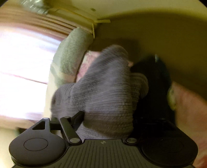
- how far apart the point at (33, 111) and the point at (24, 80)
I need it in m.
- It comes to 0.672 m.
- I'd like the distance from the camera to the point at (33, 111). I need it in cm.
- Estimated at 149.2 cm.
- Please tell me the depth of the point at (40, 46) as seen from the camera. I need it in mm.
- Roughly 1017 mm from the viewpoint.
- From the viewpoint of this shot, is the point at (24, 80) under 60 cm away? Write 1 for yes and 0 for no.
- 0
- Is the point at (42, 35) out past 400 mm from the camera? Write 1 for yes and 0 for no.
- 1
